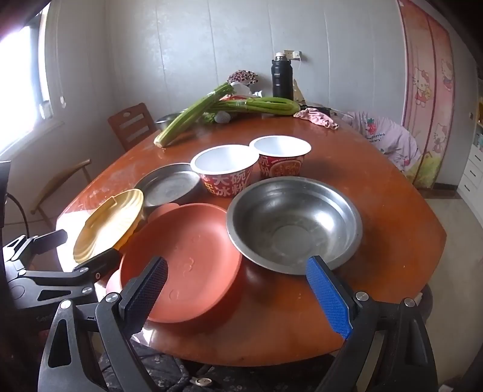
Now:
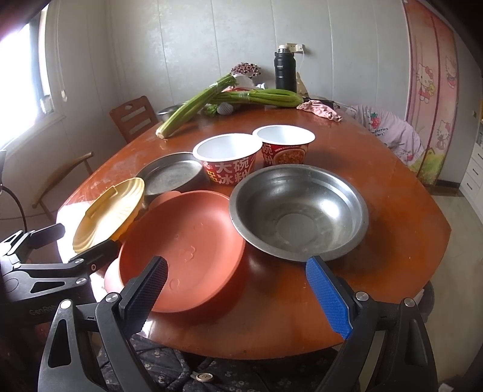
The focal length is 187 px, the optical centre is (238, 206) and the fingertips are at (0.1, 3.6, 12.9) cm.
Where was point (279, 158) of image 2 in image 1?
[275, 169]
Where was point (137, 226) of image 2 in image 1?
[137, 238]
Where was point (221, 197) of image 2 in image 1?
[218, 209]
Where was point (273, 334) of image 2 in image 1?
[269, 342]
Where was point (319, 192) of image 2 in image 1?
[314, 204]
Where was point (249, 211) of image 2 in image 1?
[245, 224]
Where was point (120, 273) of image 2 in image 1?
[121, 284]
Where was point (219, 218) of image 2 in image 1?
[216, 231]
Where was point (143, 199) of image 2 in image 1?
[142, 211]
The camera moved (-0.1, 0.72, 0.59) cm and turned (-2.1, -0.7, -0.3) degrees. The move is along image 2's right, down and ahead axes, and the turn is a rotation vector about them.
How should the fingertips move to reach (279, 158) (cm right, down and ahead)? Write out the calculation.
Match in image 1: (275, 169)
Lens distortion: small
Without the rotation = (275, 169) rotated by (2.1, 0.7, 0.3) degrees = (278, 162)
Parallax in y = 162 - 158 = 4 px, too small to triangulate
Depth ≈ 29.0 cm
Right of the camera ≈ 6.6 cm
Down from the camera ≈ -7.8 cm
From the fingertips = (right, down, depth) - fingertips = (6.6, -7.8, 29.0) - (0.1, 3.6, 12.9) = (6.5, -11.4, 16.1) cm
Between the fingers? no
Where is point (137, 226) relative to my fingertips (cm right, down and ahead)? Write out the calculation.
Match in image 1: (137, 238)
Lens distortion: too large to triangulate
Depth ≈ 20.0 cm
Right of the camera ≈ -12.0 cm
Down from the camera ≈ 2.4 cm
From the fingertips = (right, down, depth) - fingertips = (-12.0, 2.4, 20.0) - (0.1, 3.6, 12.9) = (-12.1, -1.2, 7.1) cm
Between the fingers? no
